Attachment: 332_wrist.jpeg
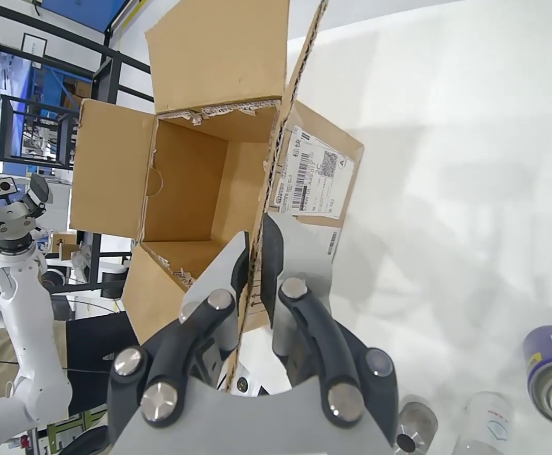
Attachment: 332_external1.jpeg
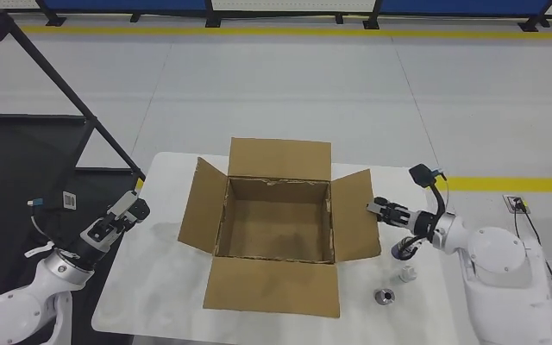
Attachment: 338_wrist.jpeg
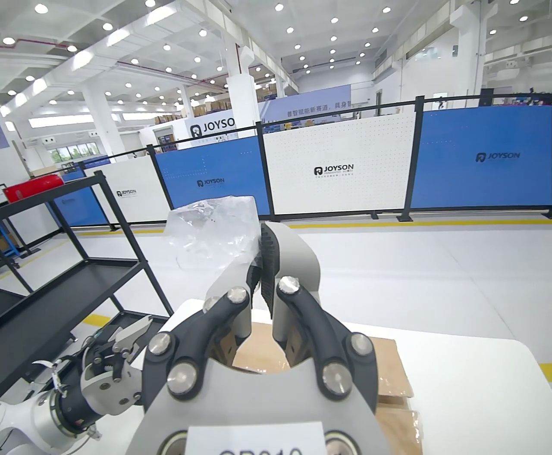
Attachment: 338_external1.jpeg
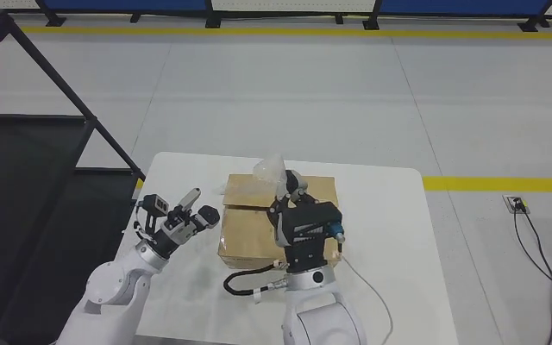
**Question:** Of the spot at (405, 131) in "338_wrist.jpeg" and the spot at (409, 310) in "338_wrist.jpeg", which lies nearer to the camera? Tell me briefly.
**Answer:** The spot at (409, 310) in "338_wrist.jpeg" is the nearer one.

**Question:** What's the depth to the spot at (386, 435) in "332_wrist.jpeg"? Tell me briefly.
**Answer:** Roughly 6.1 cm from the viewpoint.

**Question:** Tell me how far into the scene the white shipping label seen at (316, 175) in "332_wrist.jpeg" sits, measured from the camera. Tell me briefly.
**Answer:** Around 25.7 cm.

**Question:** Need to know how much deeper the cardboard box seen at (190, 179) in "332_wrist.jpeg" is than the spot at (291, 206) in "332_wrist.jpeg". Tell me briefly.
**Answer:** 24.0 cm, approximately.

